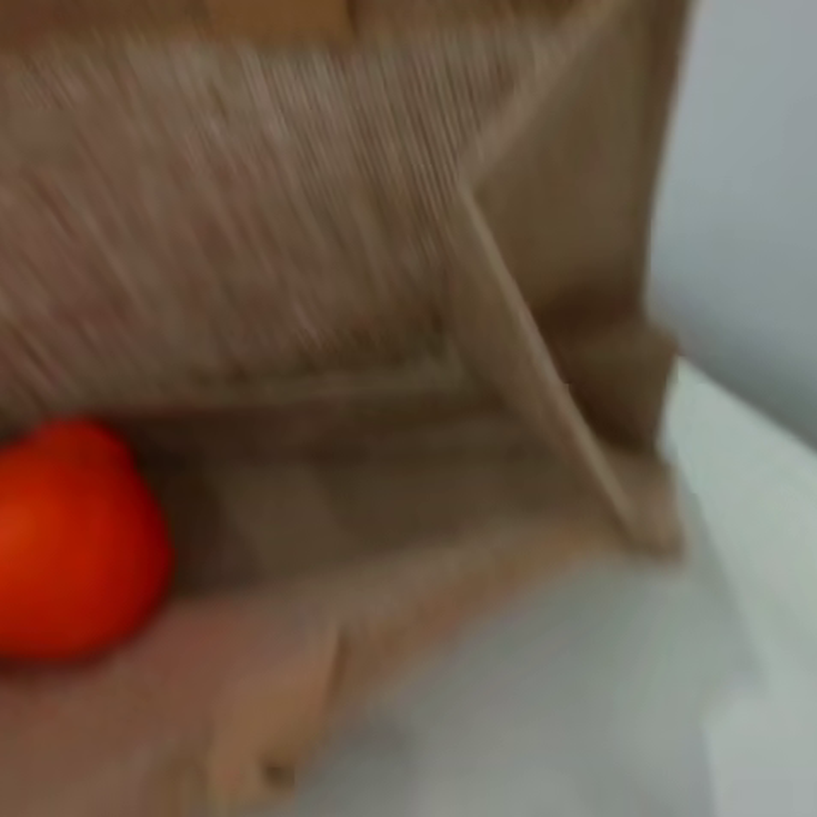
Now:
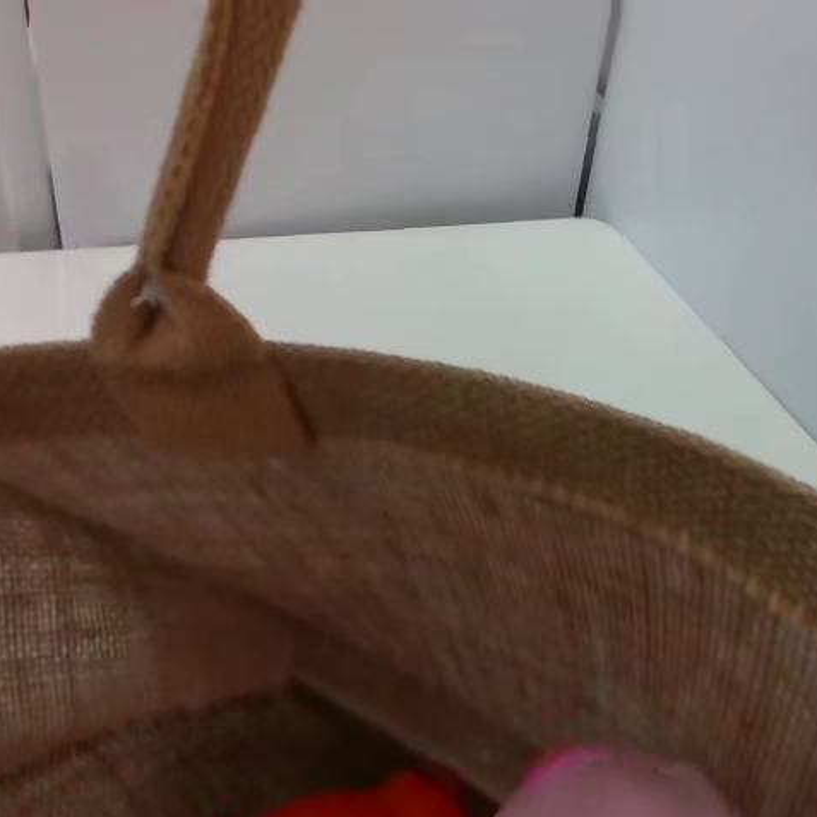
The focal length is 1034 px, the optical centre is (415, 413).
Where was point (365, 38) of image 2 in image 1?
out of view
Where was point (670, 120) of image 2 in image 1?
out of view
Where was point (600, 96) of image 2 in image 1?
out of view
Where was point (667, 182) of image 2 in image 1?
out of view
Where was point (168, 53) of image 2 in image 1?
out of view
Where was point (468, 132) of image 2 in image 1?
out of view
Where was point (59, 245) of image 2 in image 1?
out of view
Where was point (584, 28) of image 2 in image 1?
out of view
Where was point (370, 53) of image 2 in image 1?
out of view
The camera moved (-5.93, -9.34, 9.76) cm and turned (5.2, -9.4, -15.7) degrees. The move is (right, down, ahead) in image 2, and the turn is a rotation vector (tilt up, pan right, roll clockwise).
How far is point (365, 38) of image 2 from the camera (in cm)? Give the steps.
Match in image 1: out of view, so can't triangulate
Estimated depth ≈ 70.1 cm
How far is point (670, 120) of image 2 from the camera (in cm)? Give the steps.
Match in image 1: out of view, so can't triangulate
Estimated depth ≈ 69.0 cm
